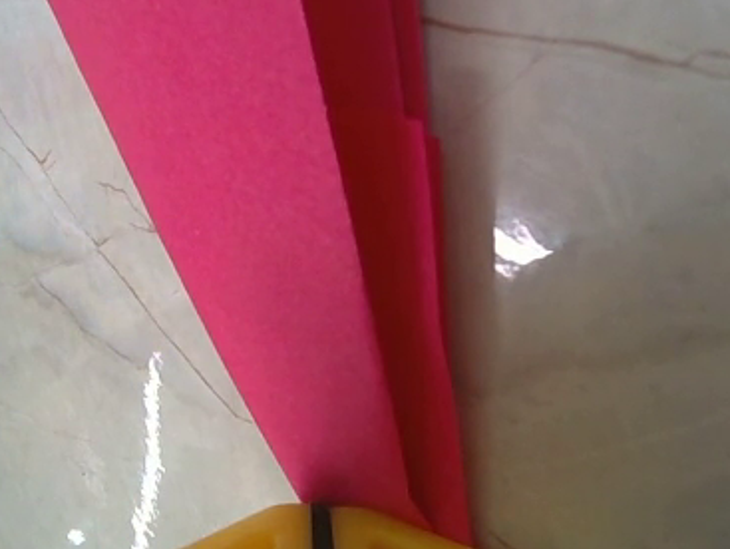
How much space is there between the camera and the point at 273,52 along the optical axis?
0.07 m

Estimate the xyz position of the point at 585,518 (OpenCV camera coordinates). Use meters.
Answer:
(0.019, 0.022, 0.071)

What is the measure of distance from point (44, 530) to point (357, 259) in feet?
0.40

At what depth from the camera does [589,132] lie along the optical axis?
0.190 feet

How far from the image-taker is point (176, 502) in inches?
4.64

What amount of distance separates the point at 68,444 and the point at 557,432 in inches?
3.82

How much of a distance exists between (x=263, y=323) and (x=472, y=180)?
0.03 metres

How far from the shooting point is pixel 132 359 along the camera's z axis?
111mm

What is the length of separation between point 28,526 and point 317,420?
111 mm

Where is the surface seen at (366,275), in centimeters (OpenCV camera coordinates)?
(0.0, 0.0, 7.0)

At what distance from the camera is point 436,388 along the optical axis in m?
0.07

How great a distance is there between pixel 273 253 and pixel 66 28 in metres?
0.04

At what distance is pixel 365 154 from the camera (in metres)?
0.07

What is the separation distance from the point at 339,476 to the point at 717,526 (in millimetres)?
37

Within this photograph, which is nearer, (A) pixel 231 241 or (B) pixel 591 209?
(B) pixel 591 209

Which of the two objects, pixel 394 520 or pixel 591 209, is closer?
pixel 591 209

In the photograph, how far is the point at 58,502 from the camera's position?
148 millimetres

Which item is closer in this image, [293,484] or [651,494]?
[651,494]

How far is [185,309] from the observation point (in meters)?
0.10

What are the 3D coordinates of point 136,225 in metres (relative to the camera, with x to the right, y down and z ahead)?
(-0.029, -0.006, 0.098)

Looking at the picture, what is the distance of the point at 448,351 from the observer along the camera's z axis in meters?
0.07
